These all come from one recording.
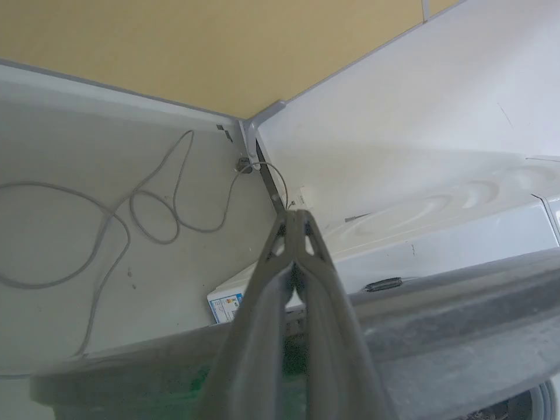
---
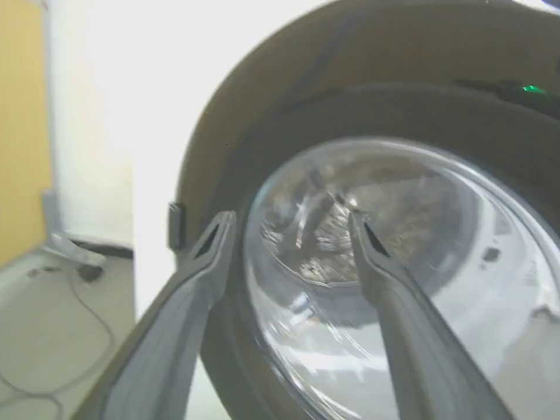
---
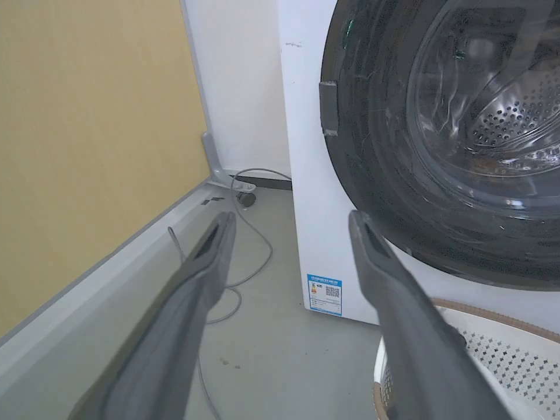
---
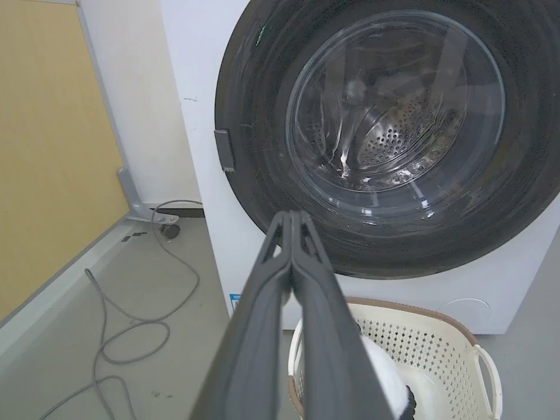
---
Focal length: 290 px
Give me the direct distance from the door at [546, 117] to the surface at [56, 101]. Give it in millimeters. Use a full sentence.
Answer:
From the door at [546, 117] to the surface at [56, 101] it is 1075 mm.
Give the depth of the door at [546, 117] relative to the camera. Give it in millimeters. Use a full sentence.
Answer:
The distance between the camera and the door at [546, 117] comes out to 331 mm.
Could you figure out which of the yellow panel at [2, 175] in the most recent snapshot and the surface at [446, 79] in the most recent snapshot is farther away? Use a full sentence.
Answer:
Comparing the surface at [446, 79] in the most recent snapshot and the yellow panel at [2, 175] in the most recent snapshot, the more distant object is the yellow panel at [2, 175] in the most recent snapshot.
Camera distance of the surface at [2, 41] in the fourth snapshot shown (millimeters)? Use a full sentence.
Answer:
Seen from the camera, the surface at [2, 41] in the fourth snapshot shown lies at a depth of 631 mm.
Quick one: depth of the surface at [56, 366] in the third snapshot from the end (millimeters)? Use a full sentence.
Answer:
Measured from the camera, the surface at [56, 366] in the third snapshot from the end is 676 mm away.
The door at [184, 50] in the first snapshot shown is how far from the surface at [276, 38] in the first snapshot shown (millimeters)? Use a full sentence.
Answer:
The straight-line distance between the surface at [276, 38] in the first snapshot shown and the door at [184, 50] in the first snapshot shown is 204 mm.
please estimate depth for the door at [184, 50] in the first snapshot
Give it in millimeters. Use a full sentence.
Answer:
The distance between the lens and the door at [184, 50] in the first snapshot is 604 mm.
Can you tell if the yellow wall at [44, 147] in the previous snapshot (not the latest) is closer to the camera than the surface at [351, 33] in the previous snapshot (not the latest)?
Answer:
No.
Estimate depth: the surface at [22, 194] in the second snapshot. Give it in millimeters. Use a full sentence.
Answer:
The distance between the lens and the surface at [22, 194] in the second snapshot is 825 mm.
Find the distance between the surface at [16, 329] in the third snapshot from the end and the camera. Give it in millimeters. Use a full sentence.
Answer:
The z-distance from the camera to the surface at [16, 329] in the third snapshot from the end is 751 mm.
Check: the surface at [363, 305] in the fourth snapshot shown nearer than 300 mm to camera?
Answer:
No.
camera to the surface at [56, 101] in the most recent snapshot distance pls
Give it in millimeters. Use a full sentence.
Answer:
Seen from the camera, the surface at [56, 101] in the most recent snapshot lies at a depth of 790 mm.
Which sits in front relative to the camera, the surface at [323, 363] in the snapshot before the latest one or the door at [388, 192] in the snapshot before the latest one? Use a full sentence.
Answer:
Between the surface at [323, 363] in the snapshot before the latest one and the door at [388, 192] in the snapshot before the latest one, the one more in the foreground is the door at [388, 192] in the snapshot before the latest one.
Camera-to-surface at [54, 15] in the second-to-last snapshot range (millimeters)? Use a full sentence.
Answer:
The estimated depth of the surface at [54, 15] in the second-to-last snapshot from the camera is 558 mm.
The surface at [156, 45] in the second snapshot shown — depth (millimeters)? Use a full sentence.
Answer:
The camera sees the surface at [156, 45] in the second snapshot shown at a depth of 305 mm.
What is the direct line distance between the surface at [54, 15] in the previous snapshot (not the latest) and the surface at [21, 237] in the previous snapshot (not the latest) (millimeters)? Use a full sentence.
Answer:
From the surface at [54, 15] in the previous snapshot (not the latest) to the surface at [21, 237] in the previous snapshot (not the latest) it is 455 mm.
